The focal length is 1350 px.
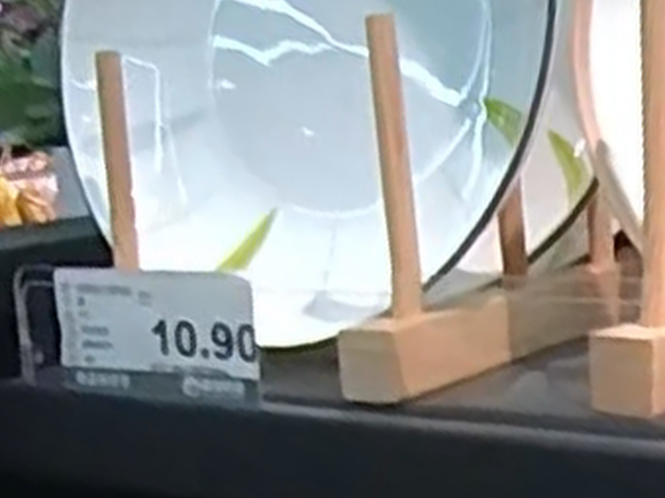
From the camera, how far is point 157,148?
0.476 m

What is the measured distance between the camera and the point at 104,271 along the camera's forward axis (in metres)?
0.447

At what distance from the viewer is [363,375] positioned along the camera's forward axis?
37.9cm

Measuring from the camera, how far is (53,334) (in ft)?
1.521

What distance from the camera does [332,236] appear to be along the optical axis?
1.511 ft

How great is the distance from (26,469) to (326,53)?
18.0cm

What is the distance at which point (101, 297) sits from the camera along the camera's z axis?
44.6 centimetres

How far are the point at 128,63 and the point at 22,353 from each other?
0.349ft

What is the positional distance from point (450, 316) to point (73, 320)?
0.442 ft

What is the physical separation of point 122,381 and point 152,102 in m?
0.100

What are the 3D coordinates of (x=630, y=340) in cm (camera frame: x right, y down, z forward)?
(7.6, 2.3, 33.8)

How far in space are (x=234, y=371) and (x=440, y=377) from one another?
0.210ft

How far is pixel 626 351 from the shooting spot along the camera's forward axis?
33.9cm

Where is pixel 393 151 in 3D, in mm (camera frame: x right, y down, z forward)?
(18, -28, 388)

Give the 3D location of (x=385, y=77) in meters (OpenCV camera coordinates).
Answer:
(0.015, -0.050, 0.387)

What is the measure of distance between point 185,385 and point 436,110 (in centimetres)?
11.6

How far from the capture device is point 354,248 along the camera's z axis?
0.460 metres

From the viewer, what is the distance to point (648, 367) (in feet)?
1.096
